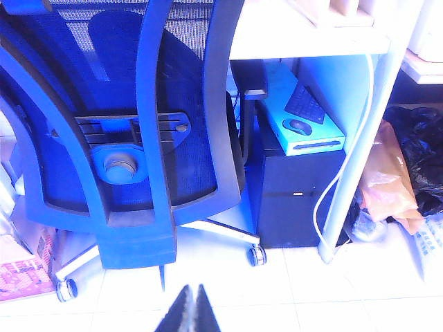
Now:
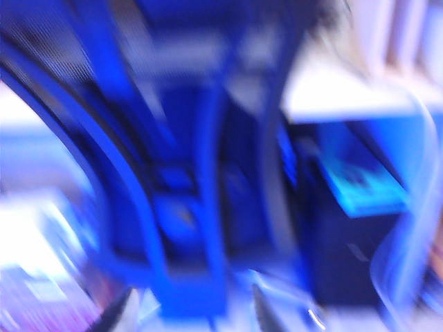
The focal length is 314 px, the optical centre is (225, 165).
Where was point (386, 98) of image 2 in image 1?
[331, 39]
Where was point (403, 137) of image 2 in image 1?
[345, 83]
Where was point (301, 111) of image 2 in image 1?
[247, 49]
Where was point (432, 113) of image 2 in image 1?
[374, 56]
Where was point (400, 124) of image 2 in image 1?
[343, 69]
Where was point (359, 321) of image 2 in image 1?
[298, 256]
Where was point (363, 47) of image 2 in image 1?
out of view
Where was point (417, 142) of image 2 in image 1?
[357, 86]
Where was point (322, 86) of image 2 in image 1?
[269, 25]
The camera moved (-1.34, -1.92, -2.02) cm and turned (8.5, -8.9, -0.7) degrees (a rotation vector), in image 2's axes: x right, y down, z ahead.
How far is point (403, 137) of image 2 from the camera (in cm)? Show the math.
In image 1: (345, 83)
Lens distortion: small
Without the rotation = (345, 83) rotated by (-8.5, 8.9, 0.7) degrees = (401, 129)
Disparity in y = 129 - 137 = -8 px, too small to triangulate
Estimated depth ~ 78.2 cm
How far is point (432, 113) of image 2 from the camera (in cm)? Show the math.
In image 1: (374, 56)
Lens distortion: small
Without the rotation = (374, 56) rotated by (-8.5, 8.9, 0.7) degrees = (432, 101)
Disparity in y = 101 - 113 = -12 px
Pixels from centre = 101 - 165 = -64 px
Depth = (focal length * move down - pixels from centre * move ahead) / disparity = (314 * (-1.92) - (-64) * (-2.02)) / (-12) = (-602.88 - 129.28) / (-12) = -732.16 / (-12) = 61.0 cm
